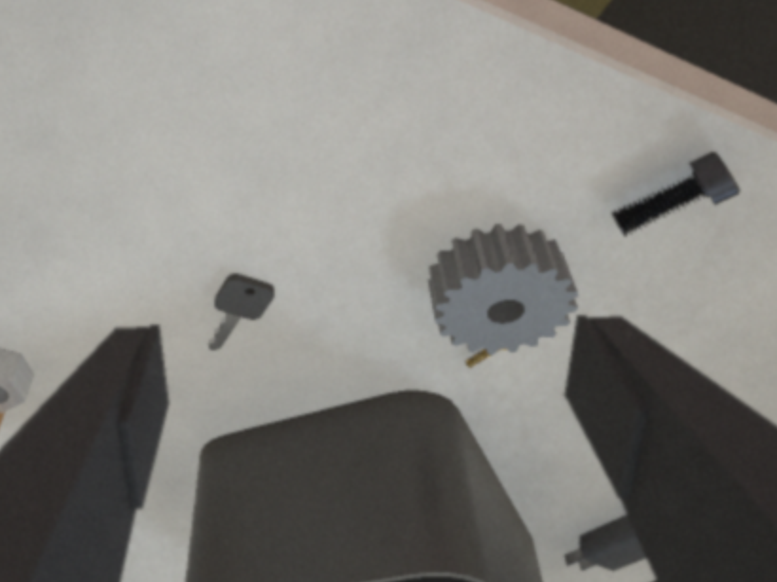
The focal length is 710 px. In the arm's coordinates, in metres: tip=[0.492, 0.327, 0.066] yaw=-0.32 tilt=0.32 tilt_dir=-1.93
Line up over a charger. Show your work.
Charger: at (607, 546)
Where the gripper would land: (342, 51)
Error right in the picture ≈ 0.151 m
Error up in the picture ≈ -0.305 m
Picture right, in the arm's axes = (cos(yaw), sin(yaw)) = (cos(-0.32), sin(-0.32)) = (0.949, -0.315)
Picture up, in the arm's axes = (-sin(yaw), cos(yaw)) = (0.315, 0.949)
Move = error right × picture right + error up × picture up = 0.151 × (0.949, -0.315) + (-0.305) × (0.315, 0.949) = (0.047, -0.337) m
New position = tip + move = (0.492, 0.327) + (0.047, -0.337) = (0.539, -0.010) m
Length of the move = √(0.047² + (-0.337)²) = 0.340 m
Lined up before moving (within 0.02 m)? 0.340 ≥ 0.02, so no
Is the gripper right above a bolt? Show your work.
Bolt: at (679, 192)
Where the gripper would land: (342, 51)
Error right in the picture ≈ 0.106 m
Error up in the picture ≈ -0.047 m
Picture right, in the arm's axes = (cos(yaw), sin(yaw)) = (cos(-0.32), sin(-0.32)) = (0.949, -0.315)
Picture up, in the arm's axes = (-sin(yaw), cos(yaw)) = (0.315, 0.949)
Move = error right × picture right + error up × picture up = 0.106 × (0.949, -0.315) + (-0.047) × (0.315, 0.949) = (0.086, -0.078) m
New position = tip + move = (0.492, 0.327) + (0.086, -0.078) = (0.578, 0.249) m
Length of the move = √(0.086² + (-0.078)²) = 0.116 m
Lined up (within 0.02 m)? 0.116 ≥ 0.02, so no
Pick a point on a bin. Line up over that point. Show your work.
Bin: at (361, 527)
Where the gripper would land: (342, 51)
Error right in the picture ≈ 0.007 m
Error up in the picture ≈ -0.178 m
Picture right, in the arm's axes = (cos(yaw), sin(yaw)) = (cos(-0.32), sin(-0.32)) = (0.949, -0.315)
Picture up, in the arm's axes = (-sin(yaw), cos(yaw)) = (0.315, 0.949)
Move = error right × picture right + error up × picture up = 0.007 × (0.949, -0.315) + (-0.178) × (0.315, 0.949) = (-0.049, -0.171) m
New position = tip + move = (0.492, 0.327) + (-0.049, -0.171) = (0.443, 0.156) m
Length of the move = √((-0.049)² + (-0.171)²) = 0.178 m
Lined up before moving (within 0.02 m)? 0.178 ≥ 0.02, so no
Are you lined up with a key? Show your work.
Key: at (239, 304)
Where the gripper would land: (342, 51)
Error right in the picture ≈ -0.037 m
Error up in the picture ≈ -0.105 m
Picture right, in the arm's axes = (cos(yaw), sin(yaw)) = (cos(-0.32), sin(-0.32)) = (0.949, -0.315)
Picture up, in the arm's axes = (-sin(yaw), cos(yaw)) = (0.315, 0.949)
Move = error right × picture right + error up × picture up = -0.037 × (0.949, -0.315) + (-0.105) × (0.315, 0.949) = (-0.068, -0.088) m
New position = tip + move = (0.492, 0.327) + (-0.068, -0.088) = (0.424, 0.239) m
Length of the move = √((-0.068)² + (-0.088)²) = 0.111 m
Lined up (within 0.02 m)? 0.111 ≥ 0.02, so no
